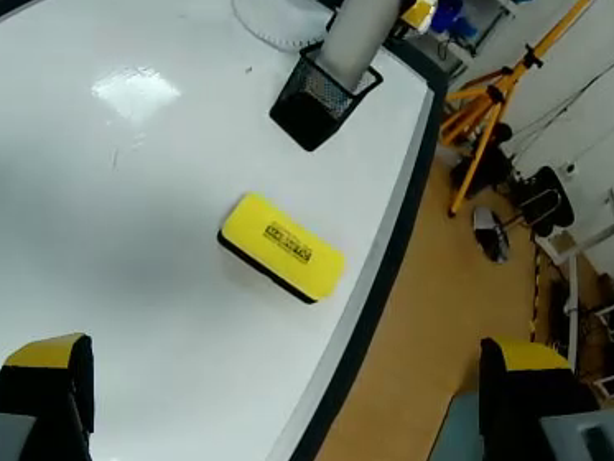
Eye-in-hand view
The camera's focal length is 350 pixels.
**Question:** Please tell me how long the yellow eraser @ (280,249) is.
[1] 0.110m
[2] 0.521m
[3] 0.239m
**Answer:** 1

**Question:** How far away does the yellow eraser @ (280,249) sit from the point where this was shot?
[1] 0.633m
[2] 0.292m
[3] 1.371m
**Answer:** 2

